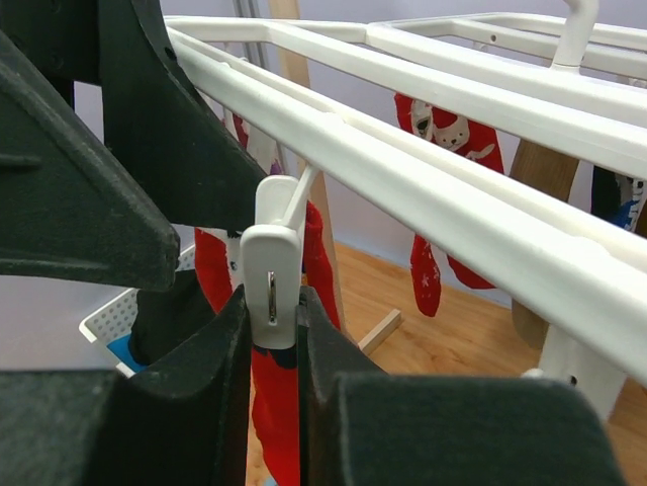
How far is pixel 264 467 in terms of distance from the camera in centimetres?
55.2

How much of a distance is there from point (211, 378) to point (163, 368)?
0.01 meters

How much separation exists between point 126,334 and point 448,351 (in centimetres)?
53.3

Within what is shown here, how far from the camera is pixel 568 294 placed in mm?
73

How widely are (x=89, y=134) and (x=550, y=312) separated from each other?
0.304 ft

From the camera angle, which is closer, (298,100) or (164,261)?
(164,261)

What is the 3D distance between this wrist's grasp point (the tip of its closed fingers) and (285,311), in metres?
0.03

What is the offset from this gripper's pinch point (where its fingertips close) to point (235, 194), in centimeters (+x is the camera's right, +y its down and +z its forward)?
(-1.6, -3.6, 0.3)

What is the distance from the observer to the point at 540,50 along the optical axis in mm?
322

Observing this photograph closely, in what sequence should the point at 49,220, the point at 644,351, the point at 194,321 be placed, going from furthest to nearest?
the point at 194,321 → the point at 49,220 → the point at 644,351

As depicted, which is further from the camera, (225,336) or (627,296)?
(225,336)

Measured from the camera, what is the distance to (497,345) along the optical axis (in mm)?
663

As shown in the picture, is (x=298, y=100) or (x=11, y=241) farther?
(x=298, y=100)

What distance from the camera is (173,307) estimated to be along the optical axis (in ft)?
2.24

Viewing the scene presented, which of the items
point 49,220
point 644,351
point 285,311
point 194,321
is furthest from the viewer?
point 194,321

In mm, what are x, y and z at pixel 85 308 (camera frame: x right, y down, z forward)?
(-397, 109, 698)

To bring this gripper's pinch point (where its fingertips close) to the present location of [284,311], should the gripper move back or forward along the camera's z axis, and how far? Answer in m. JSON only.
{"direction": "back", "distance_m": 0.030}

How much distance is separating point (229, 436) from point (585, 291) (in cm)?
6.5

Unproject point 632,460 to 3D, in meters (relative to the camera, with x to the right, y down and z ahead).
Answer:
(0.350, 0.246, 0.515)

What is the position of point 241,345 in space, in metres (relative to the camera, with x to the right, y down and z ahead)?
(-0.018, 0.022, 0.093)

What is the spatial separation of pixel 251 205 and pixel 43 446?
12.4 cm

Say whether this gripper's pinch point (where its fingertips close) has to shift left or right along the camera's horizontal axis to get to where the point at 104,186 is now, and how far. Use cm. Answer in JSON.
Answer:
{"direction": "left", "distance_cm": 2.8}

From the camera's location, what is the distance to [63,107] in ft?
0.28

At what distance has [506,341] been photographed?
2.182ft

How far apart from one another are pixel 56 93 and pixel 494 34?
1.154ft

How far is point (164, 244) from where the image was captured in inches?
3.31

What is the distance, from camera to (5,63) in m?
0.08
